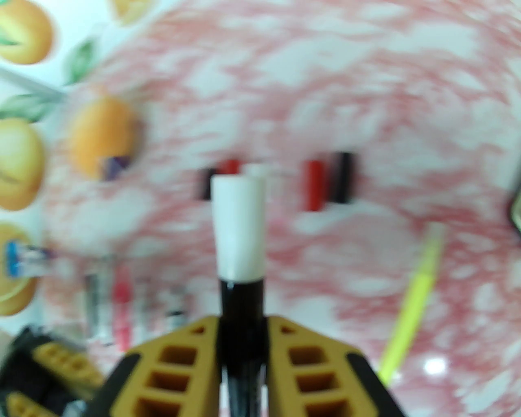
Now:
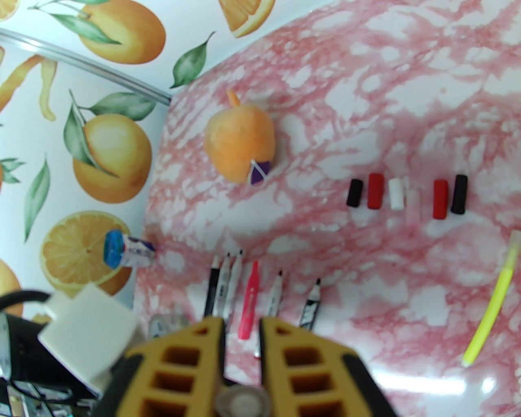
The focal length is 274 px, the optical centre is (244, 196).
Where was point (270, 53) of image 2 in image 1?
[148, 39]
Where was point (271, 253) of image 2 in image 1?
[135, 256]
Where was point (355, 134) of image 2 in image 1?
[215, 115]
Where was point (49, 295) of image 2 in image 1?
moved
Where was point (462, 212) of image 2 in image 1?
[347, 201]
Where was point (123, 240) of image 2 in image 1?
[20, 249]
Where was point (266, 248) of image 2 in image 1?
[131, 252]
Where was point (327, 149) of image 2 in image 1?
[185, 135]
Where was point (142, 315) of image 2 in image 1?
[49, 326]
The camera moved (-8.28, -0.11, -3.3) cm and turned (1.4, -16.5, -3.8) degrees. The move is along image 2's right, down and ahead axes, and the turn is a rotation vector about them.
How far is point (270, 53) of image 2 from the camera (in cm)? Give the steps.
Same point in image 1: (148, 39)
Lens distortion: too large to triangulate
Estimated depth ≈ 48.7 cm
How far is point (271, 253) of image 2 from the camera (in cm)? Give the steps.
Same point in image 1: (135, 256)
Lens distortion: too large to triangulate
Estimated depth ≈ 36.6 cm
